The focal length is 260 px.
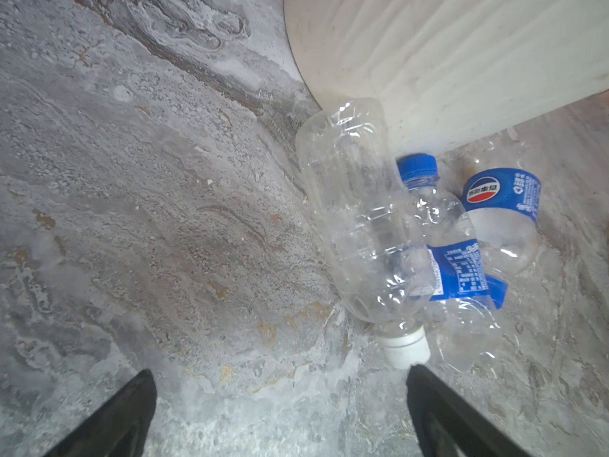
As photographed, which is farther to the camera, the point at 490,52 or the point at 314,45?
the point at 314,45

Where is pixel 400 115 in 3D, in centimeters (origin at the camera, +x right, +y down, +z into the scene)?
(6.7, -7.4, 19.0)

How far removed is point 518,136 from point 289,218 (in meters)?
0.373

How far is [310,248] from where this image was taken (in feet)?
0.643

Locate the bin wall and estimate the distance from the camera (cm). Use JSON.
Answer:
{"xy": [457, 71], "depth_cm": 15.2}

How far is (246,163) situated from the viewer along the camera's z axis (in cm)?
18.2

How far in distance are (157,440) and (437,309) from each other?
0.640ft

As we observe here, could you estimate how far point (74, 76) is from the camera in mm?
139

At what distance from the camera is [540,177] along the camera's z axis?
1.284 ft

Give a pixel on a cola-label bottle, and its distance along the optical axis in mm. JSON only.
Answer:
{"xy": [500, 213], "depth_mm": 237}

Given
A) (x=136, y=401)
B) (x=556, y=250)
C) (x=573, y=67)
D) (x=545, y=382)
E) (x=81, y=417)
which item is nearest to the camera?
(x=136, y=401)

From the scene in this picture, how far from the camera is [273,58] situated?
8.20 inches

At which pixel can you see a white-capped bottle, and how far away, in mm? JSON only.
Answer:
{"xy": [358, 221], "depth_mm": 159}

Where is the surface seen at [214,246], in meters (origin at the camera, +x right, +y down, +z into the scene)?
(-0.060, 0.011, 0.161)

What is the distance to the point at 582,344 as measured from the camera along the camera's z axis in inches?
14.62

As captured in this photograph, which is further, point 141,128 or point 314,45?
point 314,45

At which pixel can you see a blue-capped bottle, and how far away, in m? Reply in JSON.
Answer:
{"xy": [448, 253], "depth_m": 0.211}

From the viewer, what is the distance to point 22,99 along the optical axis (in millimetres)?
126

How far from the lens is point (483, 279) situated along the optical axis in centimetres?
20.2

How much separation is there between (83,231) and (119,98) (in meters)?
0.079

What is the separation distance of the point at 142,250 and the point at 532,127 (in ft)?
1.698
